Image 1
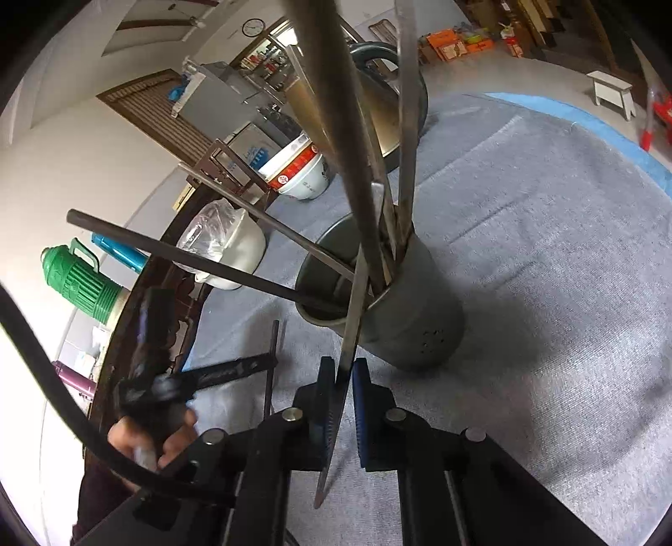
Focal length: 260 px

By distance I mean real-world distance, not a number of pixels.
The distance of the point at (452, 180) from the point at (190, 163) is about 2653 mm.
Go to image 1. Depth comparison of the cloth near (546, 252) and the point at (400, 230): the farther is the cloth near (546, 252).
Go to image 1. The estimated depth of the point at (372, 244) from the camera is 85 mm.
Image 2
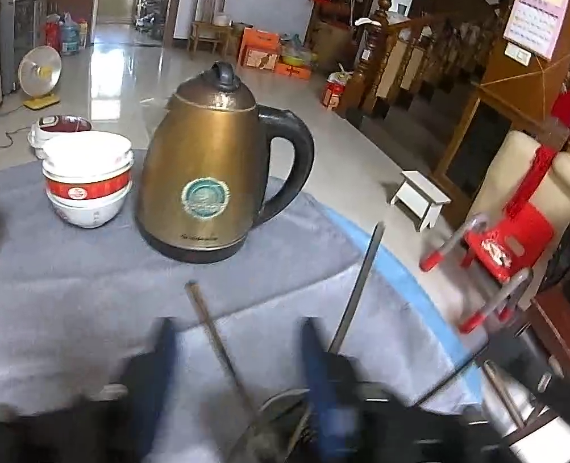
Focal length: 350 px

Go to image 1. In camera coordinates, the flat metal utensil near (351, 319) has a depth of 108 mm.
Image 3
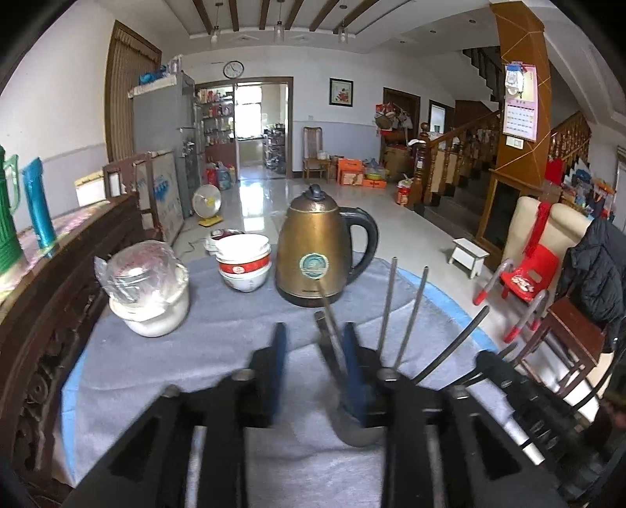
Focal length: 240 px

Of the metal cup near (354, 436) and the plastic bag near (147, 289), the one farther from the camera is the plastic bag.
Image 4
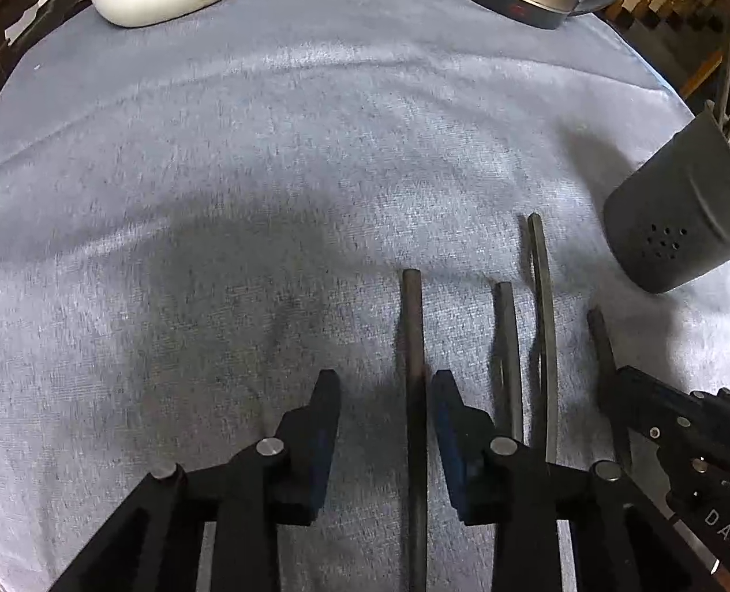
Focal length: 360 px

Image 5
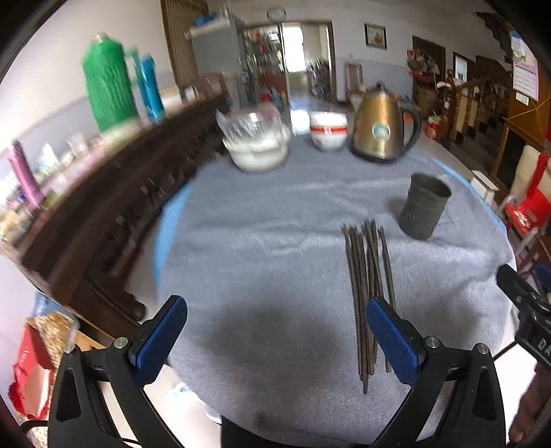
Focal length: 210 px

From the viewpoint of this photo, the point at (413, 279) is 288 mm away.
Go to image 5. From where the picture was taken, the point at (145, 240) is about 386 mm away.
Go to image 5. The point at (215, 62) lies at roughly 2041 mm from the camera.
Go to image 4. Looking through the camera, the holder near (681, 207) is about 118 mm away.
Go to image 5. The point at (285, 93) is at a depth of 3653 mm.
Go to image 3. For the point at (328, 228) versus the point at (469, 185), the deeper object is the point at (469, 185).
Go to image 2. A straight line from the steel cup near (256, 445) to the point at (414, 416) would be 165 mm long.
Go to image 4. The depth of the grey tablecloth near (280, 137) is 163 mm.
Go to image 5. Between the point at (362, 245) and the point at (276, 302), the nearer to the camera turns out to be the point at (276, 302).
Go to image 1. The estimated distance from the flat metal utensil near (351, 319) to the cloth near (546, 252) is 171 mm.
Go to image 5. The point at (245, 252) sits 348 mm from the camera.
